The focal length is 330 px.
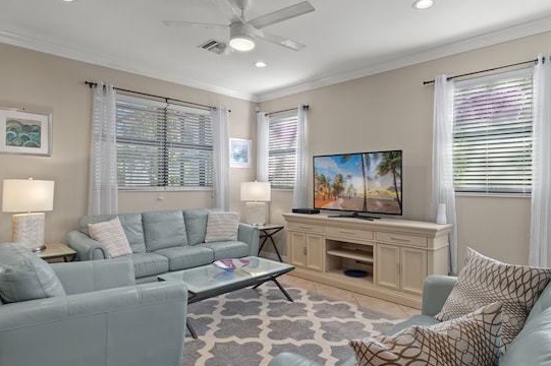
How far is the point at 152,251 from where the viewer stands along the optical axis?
4.01 m

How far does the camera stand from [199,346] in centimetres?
260

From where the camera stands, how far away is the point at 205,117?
5.17 metres

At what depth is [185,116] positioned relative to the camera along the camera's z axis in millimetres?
4953

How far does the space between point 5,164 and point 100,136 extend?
951 millimetres

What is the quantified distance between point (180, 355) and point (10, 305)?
917 millimetres

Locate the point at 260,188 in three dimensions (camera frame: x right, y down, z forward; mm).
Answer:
(-231, 88, 5094)

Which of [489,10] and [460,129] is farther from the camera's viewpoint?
[460,129]

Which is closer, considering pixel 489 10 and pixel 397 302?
pixel 489 10

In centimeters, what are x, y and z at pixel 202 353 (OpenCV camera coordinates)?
(-55, 128, 249)

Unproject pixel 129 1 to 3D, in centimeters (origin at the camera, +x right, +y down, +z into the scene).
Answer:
(-122, -153, 285)

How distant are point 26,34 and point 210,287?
3.24 m

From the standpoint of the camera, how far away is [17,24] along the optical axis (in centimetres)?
334

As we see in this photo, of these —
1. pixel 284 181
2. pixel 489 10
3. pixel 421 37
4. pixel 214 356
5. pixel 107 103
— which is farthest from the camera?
pixel 284 181

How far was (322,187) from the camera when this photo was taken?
461cm

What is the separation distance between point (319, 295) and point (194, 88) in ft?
11.3

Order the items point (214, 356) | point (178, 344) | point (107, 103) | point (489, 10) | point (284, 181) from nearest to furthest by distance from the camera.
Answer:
point (178, 344) → point (214, 356) → point (489, 10) → point (107, 103) → point (284, 181)

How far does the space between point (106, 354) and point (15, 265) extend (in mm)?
623

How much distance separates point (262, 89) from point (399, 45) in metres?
2.43

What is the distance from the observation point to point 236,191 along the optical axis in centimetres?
558

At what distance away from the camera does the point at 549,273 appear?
4.96ft

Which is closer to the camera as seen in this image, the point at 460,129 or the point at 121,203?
the point at 460,129

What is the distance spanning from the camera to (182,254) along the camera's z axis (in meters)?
3.84
